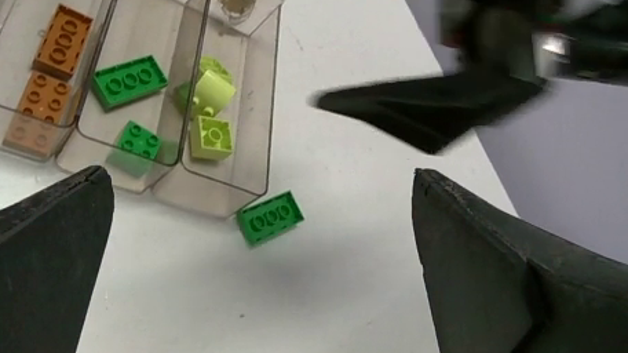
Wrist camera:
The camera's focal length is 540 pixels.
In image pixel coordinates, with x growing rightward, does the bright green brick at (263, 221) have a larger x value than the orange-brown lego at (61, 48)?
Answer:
yes
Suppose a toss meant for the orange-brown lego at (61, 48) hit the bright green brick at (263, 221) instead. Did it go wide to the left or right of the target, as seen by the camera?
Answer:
right
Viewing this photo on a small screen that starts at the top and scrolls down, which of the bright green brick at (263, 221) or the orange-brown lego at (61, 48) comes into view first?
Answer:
the orange-brown lego
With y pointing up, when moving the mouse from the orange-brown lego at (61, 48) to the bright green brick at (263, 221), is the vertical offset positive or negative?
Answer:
negative
